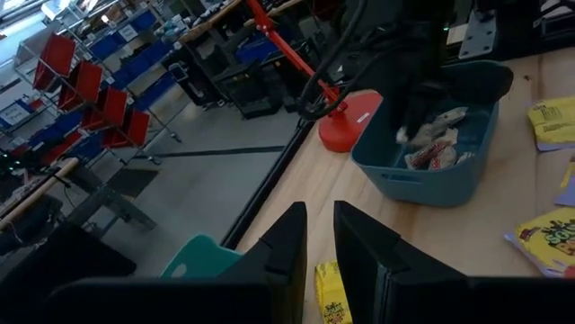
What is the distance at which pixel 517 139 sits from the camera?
36.0 cm

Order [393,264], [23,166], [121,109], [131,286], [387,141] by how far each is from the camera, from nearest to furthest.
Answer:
[131,286]
[393,264]
[387,141]
[23,166]
[121,109]

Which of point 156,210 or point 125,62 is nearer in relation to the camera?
point 156,210

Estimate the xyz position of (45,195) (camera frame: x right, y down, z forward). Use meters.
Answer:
(-1.915, 0.246, 2.257)

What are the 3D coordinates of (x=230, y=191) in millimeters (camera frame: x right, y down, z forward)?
(-472, 215, 2333)

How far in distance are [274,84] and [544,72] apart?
2443mm

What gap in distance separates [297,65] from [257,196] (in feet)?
0.85

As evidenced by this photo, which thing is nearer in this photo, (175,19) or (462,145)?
(462,145)

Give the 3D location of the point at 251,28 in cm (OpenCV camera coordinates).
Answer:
(-42.8, -152.1, 324.4)

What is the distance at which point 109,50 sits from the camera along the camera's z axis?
3.83 meters

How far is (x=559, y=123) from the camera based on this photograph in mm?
334

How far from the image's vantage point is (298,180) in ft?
1.76

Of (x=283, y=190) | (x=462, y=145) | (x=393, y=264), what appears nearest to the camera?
(x=393, y=264)

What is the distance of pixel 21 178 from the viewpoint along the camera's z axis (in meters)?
2.60

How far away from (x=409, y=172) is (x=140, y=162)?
4.41 metres

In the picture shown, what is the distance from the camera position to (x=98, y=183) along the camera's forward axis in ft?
7.87

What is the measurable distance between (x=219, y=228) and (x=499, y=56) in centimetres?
188.8

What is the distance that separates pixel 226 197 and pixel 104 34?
315.5 centimetres

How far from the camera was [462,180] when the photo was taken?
0.992 feet

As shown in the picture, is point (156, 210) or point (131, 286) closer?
point (131, 286)

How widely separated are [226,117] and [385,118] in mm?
3349

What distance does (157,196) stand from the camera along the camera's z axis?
2.99 m

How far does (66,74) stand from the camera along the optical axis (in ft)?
9.78
